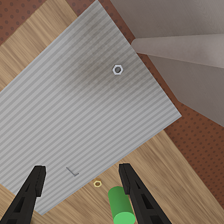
true distance the hex key at 72,173 to the nut at 119,71: 27.1 centimeters
the cylinder at 120,206 z-depth: 44.6 centimeters
the hex key at 72,173 range from camera: 46.5 centimeters
the point at 128,219 distance from viewpoint: 44.1 centimeters
sensor-to-nut at 119,71 distance: 39.4 centimeters
